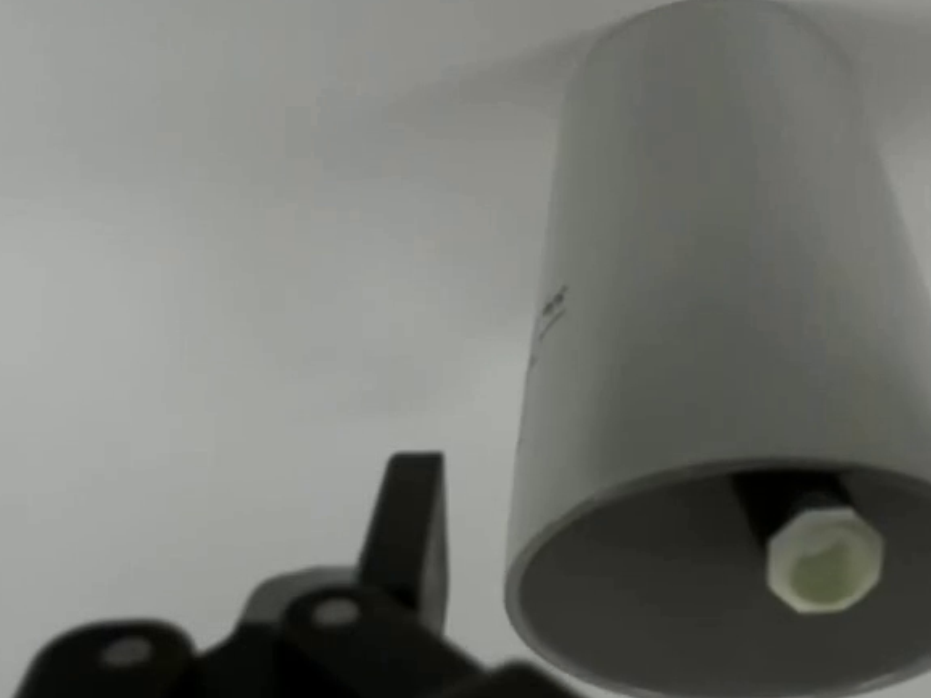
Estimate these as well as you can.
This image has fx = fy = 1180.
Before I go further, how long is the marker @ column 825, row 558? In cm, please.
2.1 cm.

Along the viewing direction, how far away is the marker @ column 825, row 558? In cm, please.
About 16.6 cm.

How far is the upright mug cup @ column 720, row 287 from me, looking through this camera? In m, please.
Looks like 0.197 m.

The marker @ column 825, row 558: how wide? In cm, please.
Roughly 1.4 cm.

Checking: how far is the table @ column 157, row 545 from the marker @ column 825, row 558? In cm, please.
33.7 cm

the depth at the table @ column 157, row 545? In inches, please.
About 17.5 in.

